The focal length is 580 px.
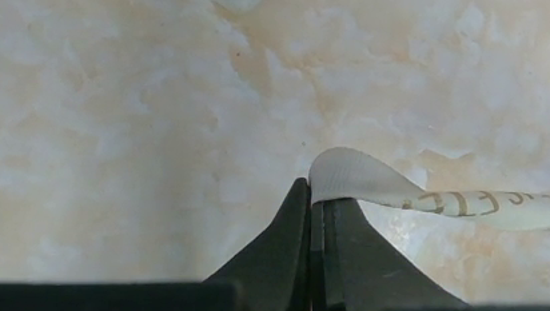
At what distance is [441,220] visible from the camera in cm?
28.6

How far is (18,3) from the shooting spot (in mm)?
244

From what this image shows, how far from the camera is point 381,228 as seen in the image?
28.1 centimetres

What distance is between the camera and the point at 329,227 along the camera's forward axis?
4.29 inches

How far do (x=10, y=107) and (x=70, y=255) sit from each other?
0.068 meters

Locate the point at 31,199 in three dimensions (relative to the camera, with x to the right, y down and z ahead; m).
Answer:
(-0.102, 0.018, 0.254)

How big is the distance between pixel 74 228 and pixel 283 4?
135 millimetres

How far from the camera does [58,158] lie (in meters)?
0.253

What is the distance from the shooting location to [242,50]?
261 mm

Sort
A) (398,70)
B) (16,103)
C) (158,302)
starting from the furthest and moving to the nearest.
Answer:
(398,70)
(16,103)
(158,302)

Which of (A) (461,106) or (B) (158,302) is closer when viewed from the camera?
(B) (158,302)

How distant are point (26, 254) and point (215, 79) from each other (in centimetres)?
10.9

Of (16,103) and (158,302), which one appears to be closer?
(158,302)

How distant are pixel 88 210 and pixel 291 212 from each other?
164mm

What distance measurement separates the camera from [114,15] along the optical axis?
0.251m

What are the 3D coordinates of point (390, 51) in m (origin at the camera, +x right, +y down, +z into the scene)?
(0.056, -0.050, 0.273)

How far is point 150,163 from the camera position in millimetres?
260

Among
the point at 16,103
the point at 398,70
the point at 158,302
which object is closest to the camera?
the point at 158,302

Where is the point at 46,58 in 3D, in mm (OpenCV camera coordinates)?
(-96, -41, 248)

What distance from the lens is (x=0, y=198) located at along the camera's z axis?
0.252 metres

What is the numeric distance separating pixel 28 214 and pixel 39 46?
0.071m

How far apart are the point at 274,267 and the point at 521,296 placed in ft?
0.191

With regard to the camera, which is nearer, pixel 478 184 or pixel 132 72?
pixel 132 72
